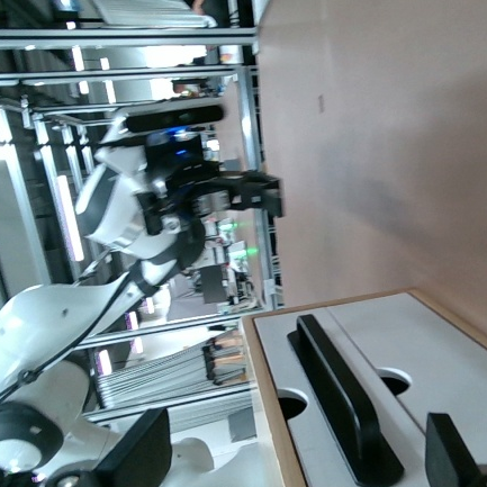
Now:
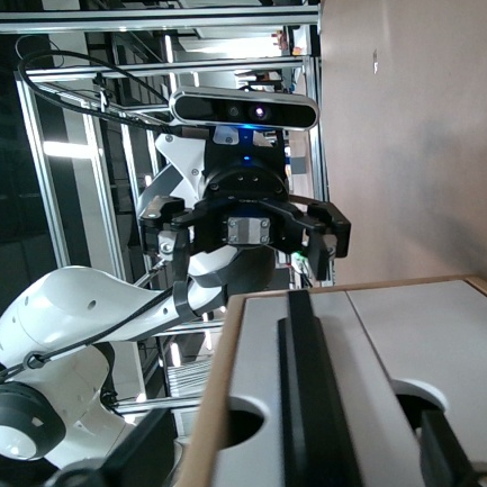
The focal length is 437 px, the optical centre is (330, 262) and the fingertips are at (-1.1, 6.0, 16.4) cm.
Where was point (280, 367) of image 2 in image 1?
[303, 367]
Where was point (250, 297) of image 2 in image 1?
[256, 317]
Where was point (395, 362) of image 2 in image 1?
[375, 357]
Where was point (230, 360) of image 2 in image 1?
[266, 365]
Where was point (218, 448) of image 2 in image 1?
[285, 418]
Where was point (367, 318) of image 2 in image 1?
[348, 328]
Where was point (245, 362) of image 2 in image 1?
[275, 366]
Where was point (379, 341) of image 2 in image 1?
[360, 343]
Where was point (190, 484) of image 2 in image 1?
[281, 435]
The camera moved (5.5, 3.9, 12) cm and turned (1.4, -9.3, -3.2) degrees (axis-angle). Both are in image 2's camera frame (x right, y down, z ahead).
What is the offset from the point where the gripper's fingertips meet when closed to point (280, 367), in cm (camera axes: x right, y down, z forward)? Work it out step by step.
In image 1: (303, 367)
Lens distortion: small
Without the rotation = (303, 367) rotated by (-1.4, 9.3, 3.2) degrees = (368, 379)
Shift in x = 368 − 280 = 88 px
Pixels from centre = 368 − 330 = 38 px
Depth = (focal length × move right − pixels from centre × move ahead) ÷ shift = (437 × 5.5 − 38 × 12) ÷ 88 = (2403.5 − 456) ÷ 88 = 1947.5 ÷ 88 = 22.1 cm
Right of the camera = (x − centre x) × depth ÷ focal length = (280 − 330) × 22.1 ÷ 437 = -2.5 cm
Down from the camera = (y − centre y) × depth ÷ focal length = (367 − 262) × 22.1 ÷ 437 = 5.3 cm
Offset = (right, down, depth) − fingertips = (-2.5, 5.3, 22.1) − (-1.1, 6.0, 16.4) = (-1.4, -0.7, 5.7) cm
Between the fingers? no
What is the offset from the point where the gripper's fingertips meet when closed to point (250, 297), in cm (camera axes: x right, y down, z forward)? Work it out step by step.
In image 1: (256, 317)
Lens distortion: small
Without the rotation = (256, 317) rotated by (-1.4, 9.3, 3.2) degrees = (324, 325)
Shift in x = 324 − 250 = 74 px
Pixels from centre = 324 − 330 = -6 px
Depth = (focal length × move right − pixels from centre × move ahead) ÷ shift = (437 × 5.5 − (-6) × 12) ÷ 74 = (2403.5 − (-72)) ÷ 74 = 2475.5 ÷ 74 = 33.5 cm
Right of the camera = (x − centre x) × depth ÷ focal length = (250 − 330) × 33.5 ÷ 437 = -6.1 cm
Down from the camera = (y − centre y) × depth ÷ focal length = (297 − 262) × 33.5 ÷ 437 = 2.7 cm
Offset = (right, down, depth) − fingertips = (-6.1, 2.7, 33.5) − (-1.1, 6.0, 16.4) = (-5.0, -3.3, 17.1) cm
Between the fingers? no
